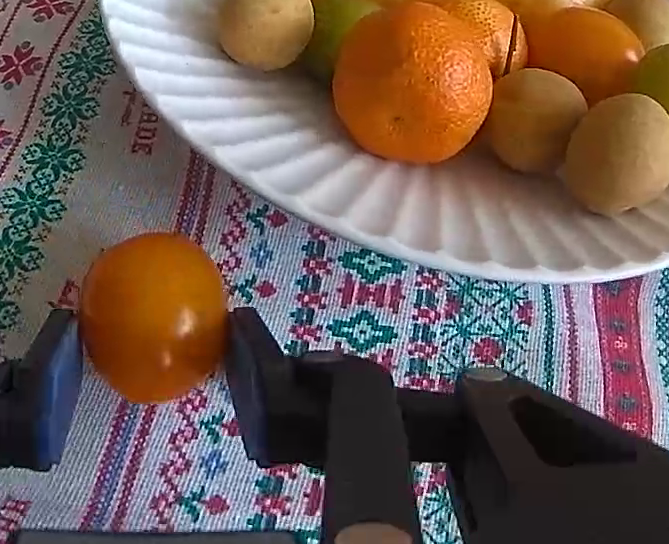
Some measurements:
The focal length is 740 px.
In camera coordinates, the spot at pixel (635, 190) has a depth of 16 cm.
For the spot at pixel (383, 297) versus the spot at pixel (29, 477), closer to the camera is the spot at pixel (29, 477).
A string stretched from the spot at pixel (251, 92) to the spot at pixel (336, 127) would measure 2 cm.
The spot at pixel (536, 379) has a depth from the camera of 18 cm.
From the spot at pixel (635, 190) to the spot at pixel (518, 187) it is 3 cm.
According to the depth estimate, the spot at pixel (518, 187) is 18 cm from the camera.
